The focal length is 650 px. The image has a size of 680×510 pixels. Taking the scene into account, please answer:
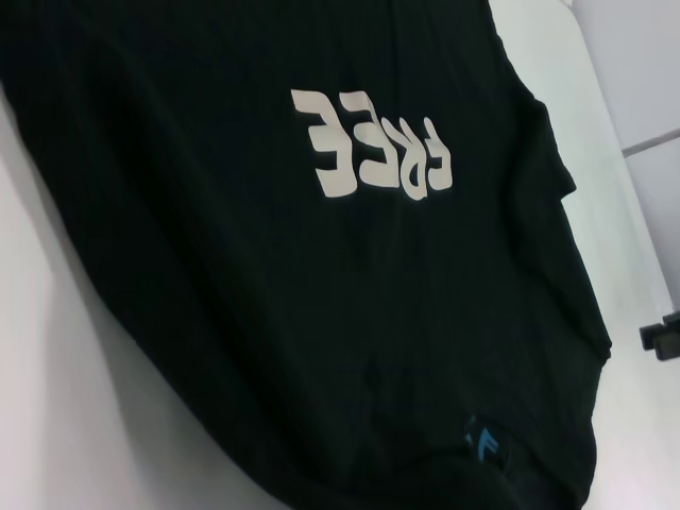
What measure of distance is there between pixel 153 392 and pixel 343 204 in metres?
0.14

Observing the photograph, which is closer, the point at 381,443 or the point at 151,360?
the point at 151,360

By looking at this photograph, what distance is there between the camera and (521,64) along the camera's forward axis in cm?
60.9

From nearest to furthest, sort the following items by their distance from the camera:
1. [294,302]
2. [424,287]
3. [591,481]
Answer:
[294,302], [424,287], [591,481]

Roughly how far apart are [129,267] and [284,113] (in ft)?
0.37

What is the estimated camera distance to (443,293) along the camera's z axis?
35.5cm

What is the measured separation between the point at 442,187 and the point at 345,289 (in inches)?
5.58

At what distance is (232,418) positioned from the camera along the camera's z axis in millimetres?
209

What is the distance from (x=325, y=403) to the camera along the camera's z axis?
0.24 m

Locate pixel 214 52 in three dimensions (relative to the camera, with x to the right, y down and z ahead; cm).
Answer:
(-4.6, -8.1, 25.4)

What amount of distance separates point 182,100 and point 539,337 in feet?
1.00

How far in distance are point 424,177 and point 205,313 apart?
7.97 inches

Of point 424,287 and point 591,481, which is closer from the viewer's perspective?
point 424,287

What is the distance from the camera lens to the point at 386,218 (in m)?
0.33

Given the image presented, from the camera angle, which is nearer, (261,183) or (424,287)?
(261,183)

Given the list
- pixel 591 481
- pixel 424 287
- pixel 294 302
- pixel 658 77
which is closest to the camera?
pixel 294 302

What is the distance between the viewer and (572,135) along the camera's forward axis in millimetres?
681

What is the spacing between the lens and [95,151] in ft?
0.65

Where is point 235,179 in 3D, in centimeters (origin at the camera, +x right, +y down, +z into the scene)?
(-3.6, -3.0, 24.1)

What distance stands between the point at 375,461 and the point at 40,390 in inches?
5.43

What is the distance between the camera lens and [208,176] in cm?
22.2

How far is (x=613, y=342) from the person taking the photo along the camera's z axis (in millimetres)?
580

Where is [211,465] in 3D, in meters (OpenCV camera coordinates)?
(-0.038, 0.065, 0.205)
